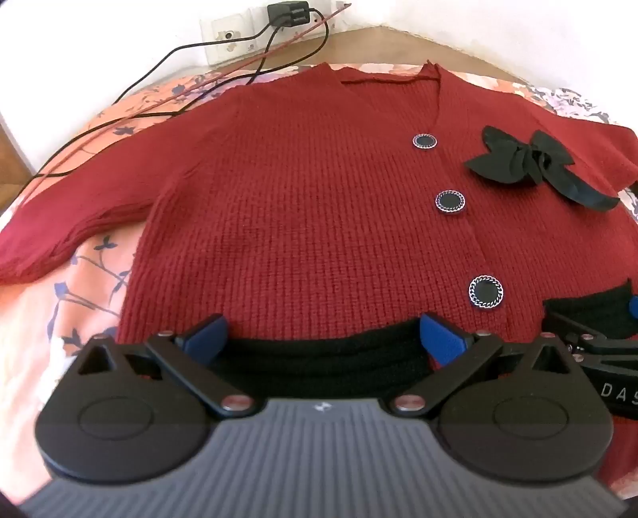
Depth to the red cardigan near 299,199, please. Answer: approximately 19.5 cm
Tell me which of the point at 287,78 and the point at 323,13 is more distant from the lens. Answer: the point at 323,13
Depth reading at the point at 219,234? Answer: approximately 17.9 cm
